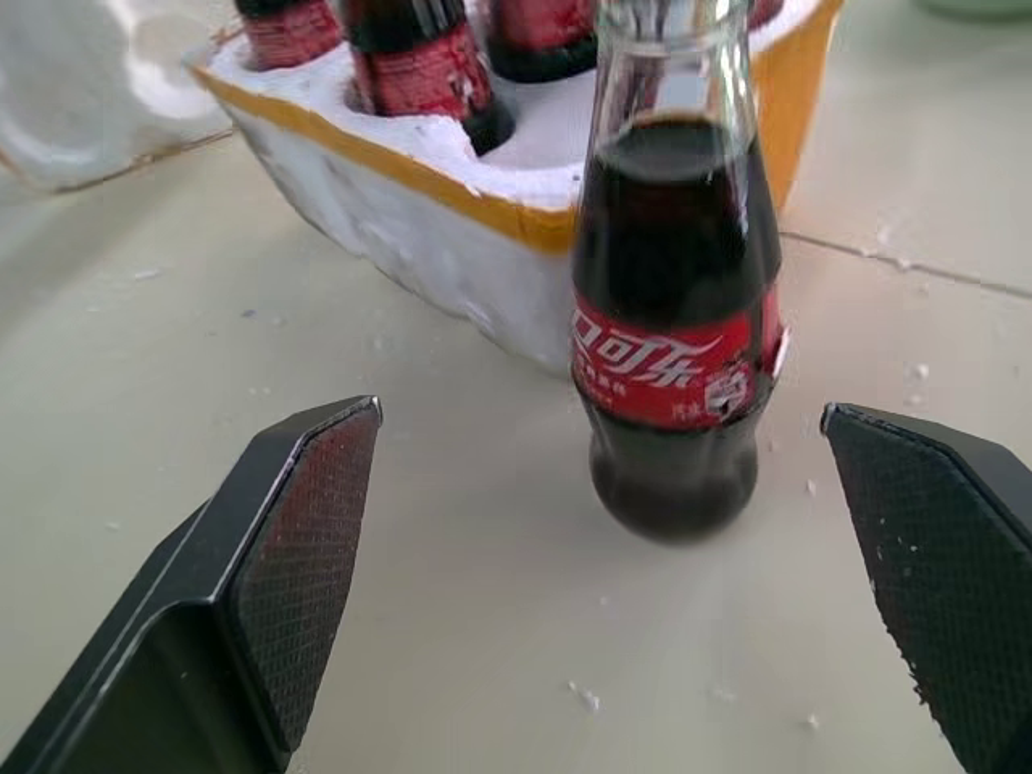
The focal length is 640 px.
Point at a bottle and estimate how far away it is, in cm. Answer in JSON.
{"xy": [678, 347], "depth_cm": 14.7}
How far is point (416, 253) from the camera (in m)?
0.27
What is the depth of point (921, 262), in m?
0.28
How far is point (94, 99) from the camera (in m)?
0.43
